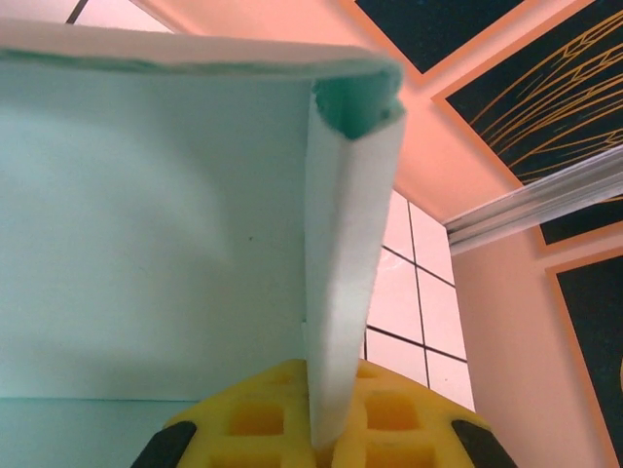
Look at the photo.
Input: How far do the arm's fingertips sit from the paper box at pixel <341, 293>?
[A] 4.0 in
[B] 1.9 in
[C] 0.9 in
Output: [B]
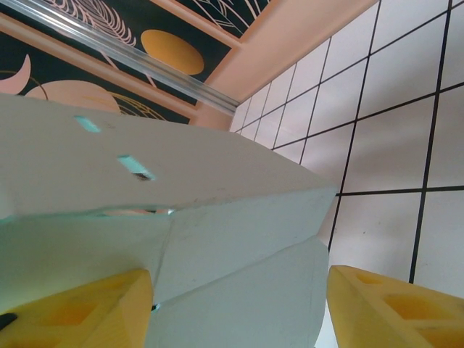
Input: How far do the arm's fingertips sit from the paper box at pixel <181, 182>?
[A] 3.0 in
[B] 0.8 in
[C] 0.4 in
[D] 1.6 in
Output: [D]
